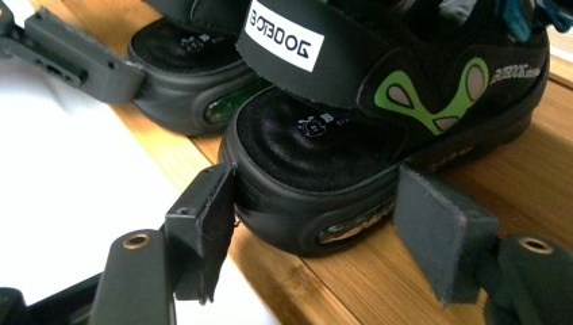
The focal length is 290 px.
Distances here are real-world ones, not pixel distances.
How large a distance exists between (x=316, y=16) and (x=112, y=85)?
100mm

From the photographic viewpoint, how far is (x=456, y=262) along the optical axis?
0.219 ft

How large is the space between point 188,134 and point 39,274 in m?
0.085

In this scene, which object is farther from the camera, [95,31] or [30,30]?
[95,31]

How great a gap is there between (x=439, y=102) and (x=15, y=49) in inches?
6.14

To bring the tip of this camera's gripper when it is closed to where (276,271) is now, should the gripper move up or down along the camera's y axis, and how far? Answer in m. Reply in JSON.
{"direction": "down", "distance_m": 0.036}

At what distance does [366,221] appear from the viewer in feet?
0.322

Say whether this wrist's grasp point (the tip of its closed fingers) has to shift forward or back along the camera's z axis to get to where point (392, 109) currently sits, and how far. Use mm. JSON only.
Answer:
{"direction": "back", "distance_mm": 21}

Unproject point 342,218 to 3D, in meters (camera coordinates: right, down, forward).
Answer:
(0.020, 0.020, 0.105)

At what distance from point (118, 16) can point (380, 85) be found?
0.781 ft

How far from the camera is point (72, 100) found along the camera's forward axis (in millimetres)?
183

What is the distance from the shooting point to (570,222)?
0.126 m

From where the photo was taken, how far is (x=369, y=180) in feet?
0.319

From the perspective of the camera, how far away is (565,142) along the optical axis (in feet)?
0.500

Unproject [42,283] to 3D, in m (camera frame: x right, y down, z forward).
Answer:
(-0.098, 0.049, 0.117)

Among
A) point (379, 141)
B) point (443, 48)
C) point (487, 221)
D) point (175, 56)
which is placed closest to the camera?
point (487, 221)

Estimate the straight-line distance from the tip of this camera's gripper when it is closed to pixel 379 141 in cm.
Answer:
3.1

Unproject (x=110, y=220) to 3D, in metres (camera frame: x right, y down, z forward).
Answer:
(-0.080, 0.026, 0.133)

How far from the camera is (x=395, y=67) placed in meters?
0.085

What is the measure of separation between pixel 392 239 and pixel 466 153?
0.051 meters

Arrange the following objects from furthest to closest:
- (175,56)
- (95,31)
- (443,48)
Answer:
(95,31) > (175,56) > (443,48)

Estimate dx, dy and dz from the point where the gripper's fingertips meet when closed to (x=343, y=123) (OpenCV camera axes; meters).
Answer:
(0.014, -0.022, 0.006)

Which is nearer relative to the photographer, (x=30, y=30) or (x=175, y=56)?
(x=30, y=30)

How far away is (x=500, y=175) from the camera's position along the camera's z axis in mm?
141

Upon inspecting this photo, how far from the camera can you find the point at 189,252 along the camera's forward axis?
0.066m

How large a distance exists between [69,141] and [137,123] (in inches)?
1.56

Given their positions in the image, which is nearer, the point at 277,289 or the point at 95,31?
the point at 277,289
